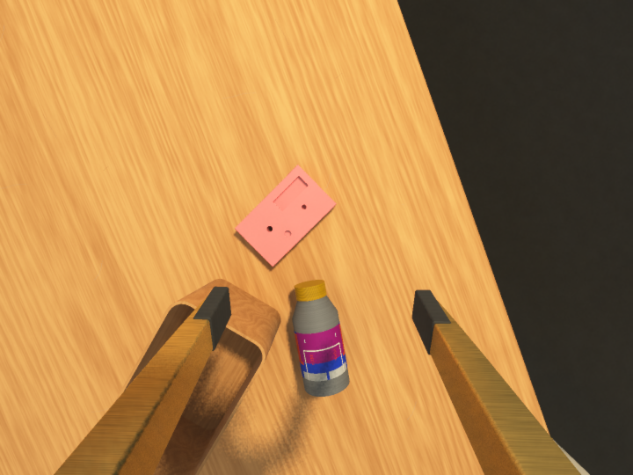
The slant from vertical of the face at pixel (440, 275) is 90 degrees.
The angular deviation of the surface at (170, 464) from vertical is 0 degrees.
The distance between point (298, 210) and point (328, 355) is 14cm.
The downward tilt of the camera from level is 86 degrees.
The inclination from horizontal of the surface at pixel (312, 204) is 0 degrees.
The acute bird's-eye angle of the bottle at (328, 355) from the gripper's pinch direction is 79 degrees.
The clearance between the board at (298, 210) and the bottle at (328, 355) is 3cm.
